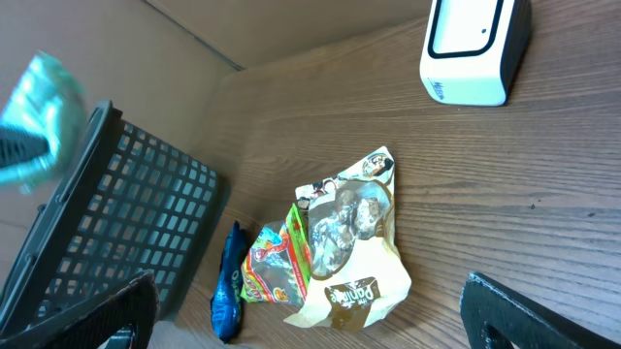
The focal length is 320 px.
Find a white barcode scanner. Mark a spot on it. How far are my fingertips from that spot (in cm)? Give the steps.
Where the fingertips would meet: at (307, 288), depth ≈ 9.5 cm
White barcode scanner: at (477, 28), depth ≈ 31.6 cm
Forward = object depth - fingertip depth = 31.6 - 9.5 = 22.1 cm
Right of the fingertips ≈ 17.2 cm
Down from the fingertips ≈ -18.1 cm
Total distance = √(forward² + right² + down²) = √(22.1² + 17.2² + (-18.1)²) = 33.3 cm
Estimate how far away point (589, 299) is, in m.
0.239
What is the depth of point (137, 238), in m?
0.569
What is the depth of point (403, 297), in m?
0.306
